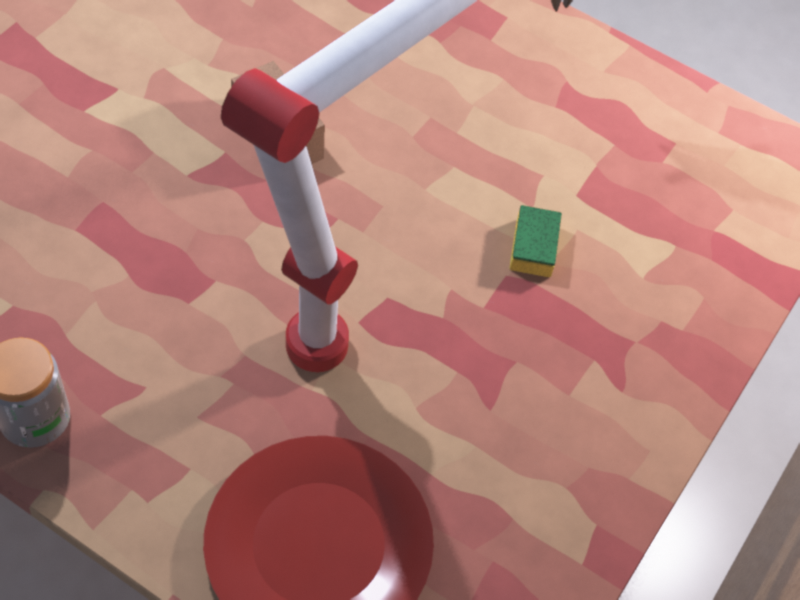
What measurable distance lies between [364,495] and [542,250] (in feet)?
1.351

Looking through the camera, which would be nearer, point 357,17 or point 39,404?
point 39,404

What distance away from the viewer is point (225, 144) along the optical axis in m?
1.786

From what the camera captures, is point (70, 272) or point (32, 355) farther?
point (70, 272)

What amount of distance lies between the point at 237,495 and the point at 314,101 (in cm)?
53.5

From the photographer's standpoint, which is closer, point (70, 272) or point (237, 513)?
point (237, 513)

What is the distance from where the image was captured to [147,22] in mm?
1900

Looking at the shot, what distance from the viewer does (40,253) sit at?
1.667 meters

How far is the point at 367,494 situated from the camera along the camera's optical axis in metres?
1.511

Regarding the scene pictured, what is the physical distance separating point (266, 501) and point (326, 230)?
0.344m

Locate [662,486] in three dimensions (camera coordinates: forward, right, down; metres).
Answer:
(1.551, 0.316, 0.225)

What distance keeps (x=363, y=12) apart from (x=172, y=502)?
2.730ft

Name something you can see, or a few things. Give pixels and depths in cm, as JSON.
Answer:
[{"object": "plate", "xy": [318, 526], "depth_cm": 148.7}, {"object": "jar", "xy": [31, 394], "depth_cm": 142.2}]

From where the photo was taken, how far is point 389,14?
4.046ft

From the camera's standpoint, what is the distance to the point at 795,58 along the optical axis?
2972 mm

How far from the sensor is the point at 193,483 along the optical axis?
150.9 cm

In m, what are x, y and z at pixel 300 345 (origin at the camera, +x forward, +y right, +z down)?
(1.580, -0.122, 0.056)

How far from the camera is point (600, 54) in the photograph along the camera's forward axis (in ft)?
6.339
